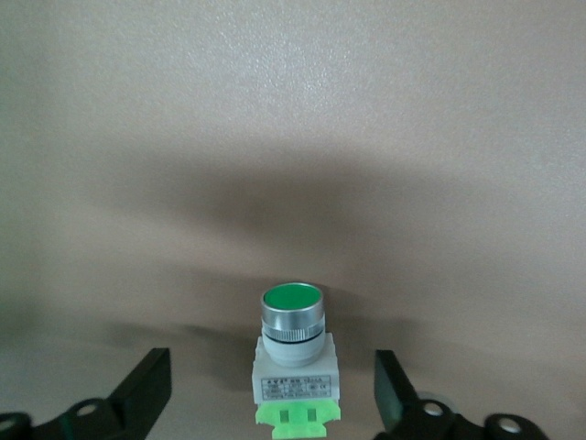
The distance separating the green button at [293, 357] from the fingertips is 0.6 in.
